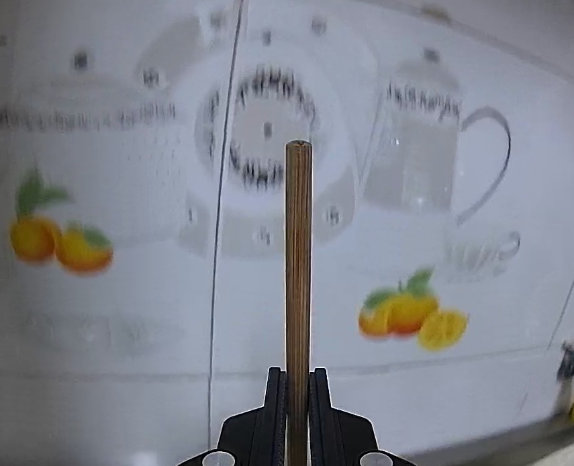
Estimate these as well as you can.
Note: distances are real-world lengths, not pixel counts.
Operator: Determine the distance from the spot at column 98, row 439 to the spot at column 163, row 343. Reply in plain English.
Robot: Taking depth into account, the spot at column 98, row 439 and the spot at column 163, row 343 are 10.7 cm apart.
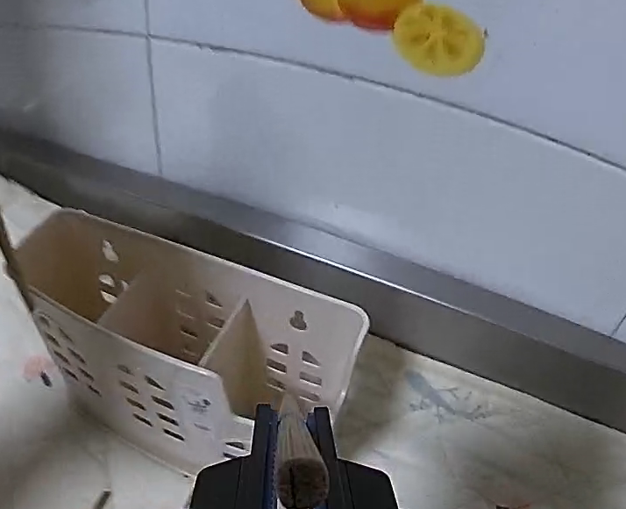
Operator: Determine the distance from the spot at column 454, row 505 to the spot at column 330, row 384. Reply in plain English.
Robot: Taking depth into account, the spot at column 454, row 505 and the spot at column 330, row 384 are 13.6 cm apart.
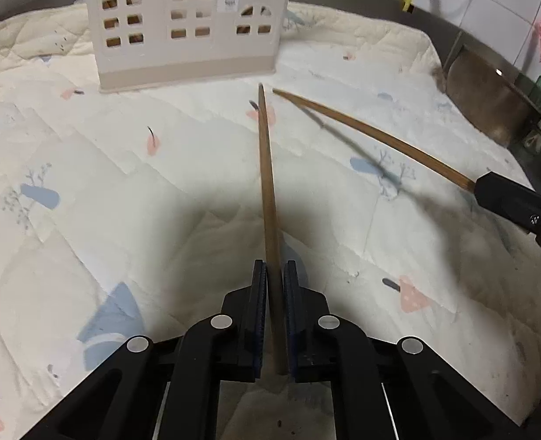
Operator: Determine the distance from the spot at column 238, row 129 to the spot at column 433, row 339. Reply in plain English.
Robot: Taking depth into account, the spot at column 238, row 129 and the spot at column 433, row 339 are 20.1 cm apart.
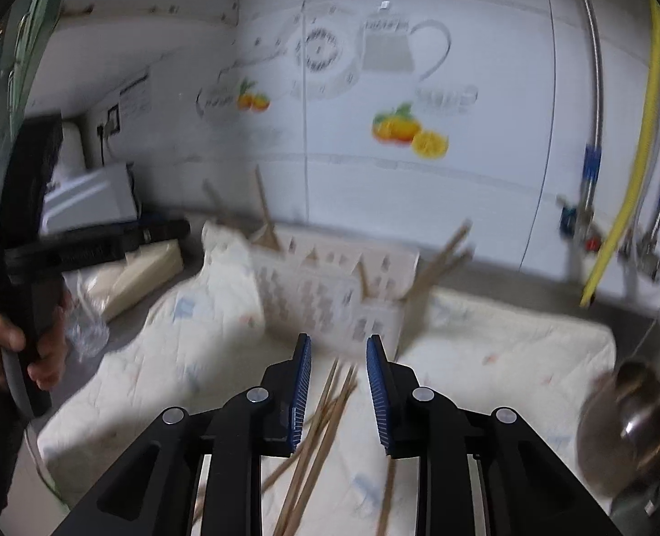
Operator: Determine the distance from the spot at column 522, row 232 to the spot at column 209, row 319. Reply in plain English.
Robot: Taking depth into account, the spot at column 522, row 232 and the spot at column 209, row 319 are 48.0 cm apart.
